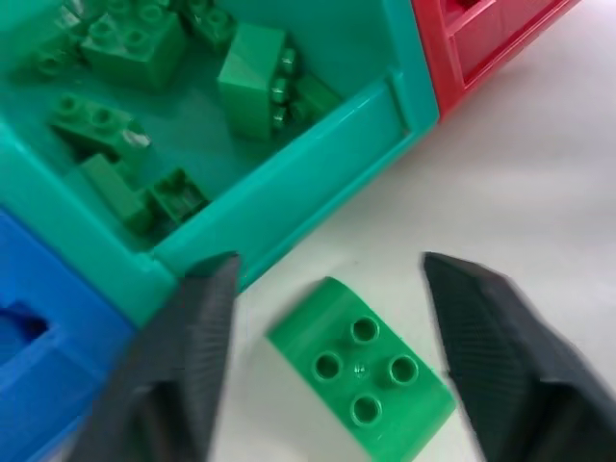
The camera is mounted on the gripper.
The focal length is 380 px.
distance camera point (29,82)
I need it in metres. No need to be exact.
0.18 metres

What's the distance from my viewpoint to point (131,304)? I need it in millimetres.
97 millimetres

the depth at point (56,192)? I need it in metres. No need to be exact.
0.09 metres

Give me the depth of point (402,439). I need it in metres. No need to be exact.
0.12 metres

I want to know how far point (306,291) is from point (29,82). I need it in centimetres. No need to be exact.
17 centimetres

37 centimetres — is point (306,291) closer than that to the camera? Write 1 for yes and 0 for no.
1

